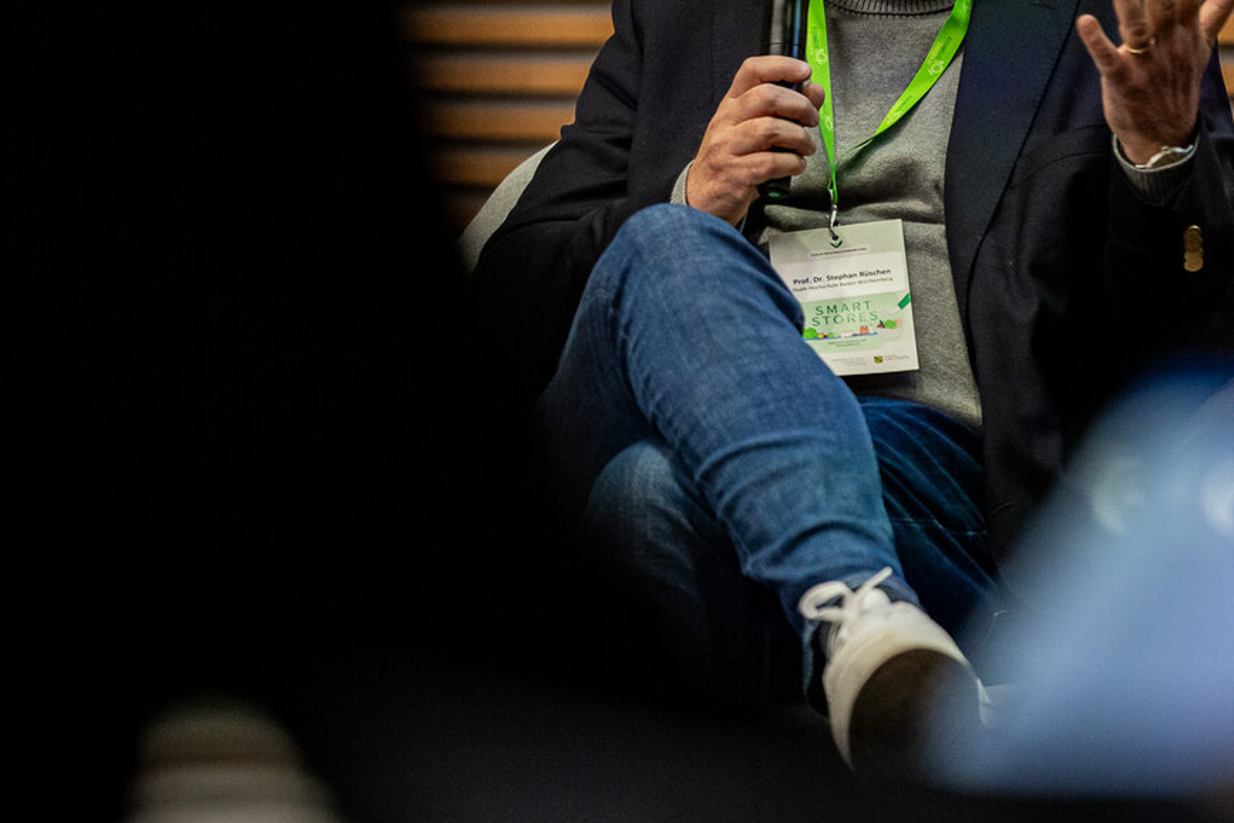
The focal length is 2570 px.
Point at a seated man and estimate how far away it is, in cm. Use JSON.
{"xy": [888, 205], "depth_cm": 205.4}
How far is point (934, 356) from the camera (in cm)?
197.9
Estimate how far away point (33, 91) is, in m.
1.03
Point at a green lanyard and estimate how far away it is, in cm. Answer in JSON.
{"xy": [932, 59], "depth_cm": 210.9}
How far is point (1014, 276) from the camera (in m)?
1.94
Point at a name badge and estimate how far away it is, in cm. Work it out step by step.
Position in the image: (851, 294)
Opposite edges: (814, 229), (897, 372)
Size in pixels = √((897 - 814)² + (372 - 229)²) = 165 px
True size ≈ 12.8 cm
Distance = focal length × true size / size in pixels = 2570 × 12.8 / 165 = 199.4 cm
